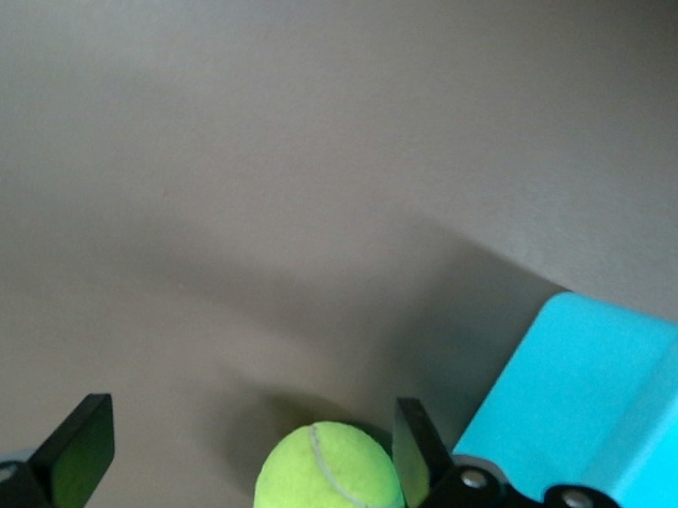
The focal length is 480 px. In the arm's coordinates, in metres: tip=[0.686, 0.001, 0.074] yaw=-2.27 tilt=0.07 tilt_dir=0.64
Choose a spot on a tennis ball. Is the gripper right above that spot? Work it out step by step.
Tennis ball: pixel (329, 476)
Spot straight below the gripper: (276, 337)
Gap right in the picture ≈ 0.024 m
Gap up in the picture ≈ -0.038 m
Picture right, in the arm's axes = (cos(yaw), sin(yaw)) = (cos(-2.27), sin(-2.27)) = (-0.644, -0.765)
Picture up, in the arm's axes = (-sin(yaw), cos(yaw)) = (0.765, -0.644)
Move = gap right * picture right + gap up * picture up = 0.024 * (-0.644, -0.765) + (-0.038) * (0.765, -0.644) = (-0.045, 0.006) m
Goal = tip + move = (0.686, 0.001) + (-0.045, 0.006) = (0.641, 0.007) m
Distance to move = sqrt((-0.045)^2 + 0.006^2) = 0.045 m
Lined up (within 0.02 m)? 0.045 >= 0.02, so no
